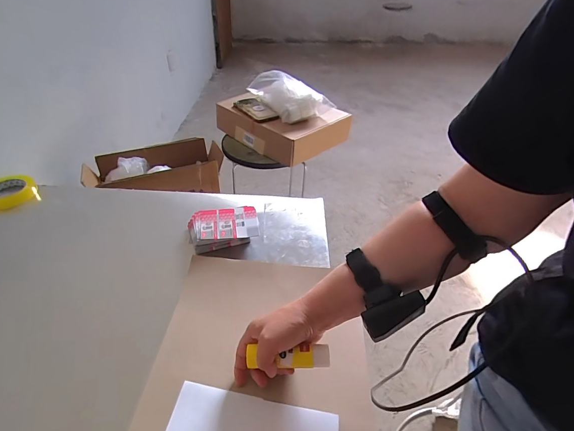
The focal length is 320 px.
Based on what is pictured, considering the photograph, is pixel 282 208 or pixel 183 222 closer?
pixel 183 222

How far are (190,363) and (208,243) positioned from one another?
8.76 inches

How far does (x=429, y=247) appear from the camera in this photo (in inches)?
14.74

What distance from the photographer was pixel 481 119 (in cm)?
30.9

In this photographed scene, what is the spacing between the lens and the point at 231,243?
61.5 cm

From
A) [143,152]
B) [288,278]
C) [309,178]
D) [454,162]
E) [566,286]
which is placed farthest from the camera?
[454,162]

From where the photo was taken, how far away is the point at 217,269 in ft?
1.818

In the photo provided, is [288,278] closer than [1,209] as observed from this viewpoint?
Yes

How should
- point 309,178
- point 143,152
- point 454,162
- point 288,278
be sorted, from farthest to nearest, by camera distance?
1. point 454,162
2. point 309,178
3. point 143,152
4. point 288,278

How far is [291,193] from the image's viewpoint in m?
1.568

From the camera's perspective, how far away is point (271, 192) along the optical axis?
63.21 inches

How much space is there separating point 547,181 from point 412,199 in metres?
1.230

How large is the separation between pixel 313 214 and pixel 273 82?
1.691 ft

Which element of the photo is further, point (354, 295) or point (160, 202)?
point (160, 202)

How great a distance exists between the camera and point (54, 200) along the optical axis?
67.8cm

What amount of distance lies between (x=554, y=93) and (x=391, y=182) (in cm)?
145.0

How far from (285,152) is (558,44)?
65.2 cm

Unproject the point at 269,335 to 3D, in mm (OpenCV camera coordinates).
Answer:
(-21, 141, 372)

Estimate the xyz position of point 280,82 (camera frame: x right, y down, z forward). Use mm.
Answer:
(-23, -405, 988)

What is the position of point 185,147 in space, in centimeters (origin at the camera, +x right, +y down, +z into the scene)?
(-35.2, -23.6, 108.3)

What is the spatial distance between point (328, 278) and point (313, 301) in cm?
3.4

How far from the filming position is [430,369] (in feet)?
3.000

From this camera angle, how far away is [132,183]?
0.905 meters
